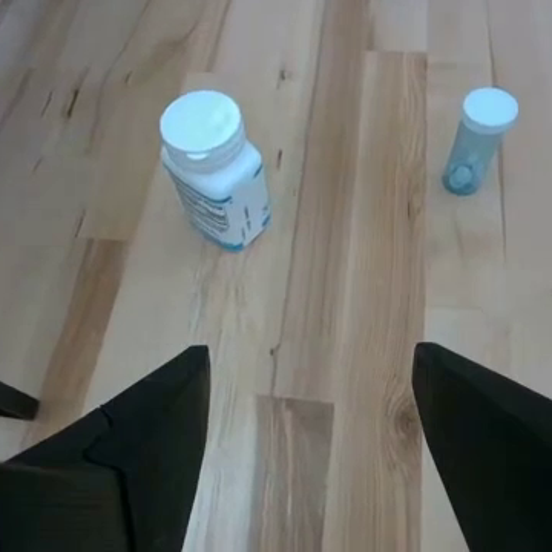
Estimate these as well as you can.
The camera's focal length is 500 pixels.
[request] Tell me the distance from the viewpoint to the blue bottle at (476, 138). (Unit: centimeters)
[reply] roughly 25.7 centimeters
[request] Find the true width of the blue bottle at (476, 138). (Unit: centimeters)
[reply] roughly 2.3 centimeters
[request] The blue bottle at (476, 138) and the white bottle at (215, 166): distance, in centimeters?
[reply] roughly 13.6 centimeters
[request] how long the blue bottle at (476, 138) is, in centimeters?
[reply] roughly 6.4 centimeters
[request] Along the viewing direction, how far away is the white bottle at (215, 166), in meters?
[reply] roughly 0.235 meters
